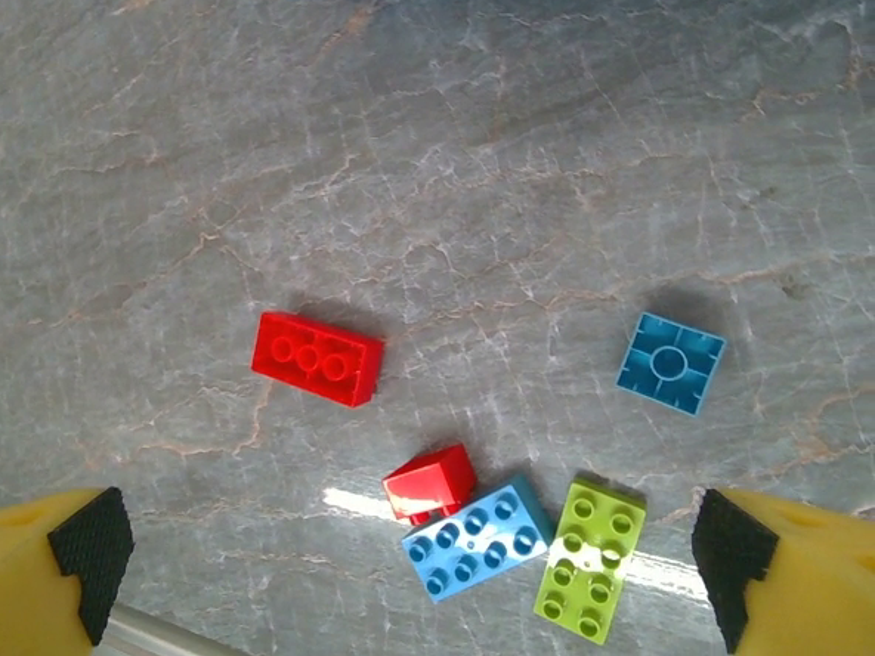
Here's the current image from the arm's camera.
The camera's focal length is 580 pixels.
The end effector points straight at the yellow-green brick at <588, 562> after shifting 0.078m right and 0.138m down.
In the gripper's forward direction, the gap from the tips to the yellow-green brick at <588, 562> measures 0.104m.
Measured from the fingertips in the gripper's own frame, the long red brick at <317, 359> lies 0.046m left, 0.081m down and 0.177m forward.
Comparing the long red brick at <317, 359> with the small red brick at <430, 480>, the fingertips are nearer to the small red brick.
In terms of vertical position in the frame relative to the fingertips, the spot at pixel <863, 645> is further down.
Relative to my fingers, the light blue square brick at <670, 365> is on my right.
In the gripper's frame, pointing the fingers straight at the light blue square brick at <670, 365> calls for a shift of 0.102m right and 0.049m down.
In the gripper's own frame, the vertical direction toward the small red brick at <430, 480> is down.
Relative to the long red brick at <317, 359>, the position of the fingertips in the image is lower.
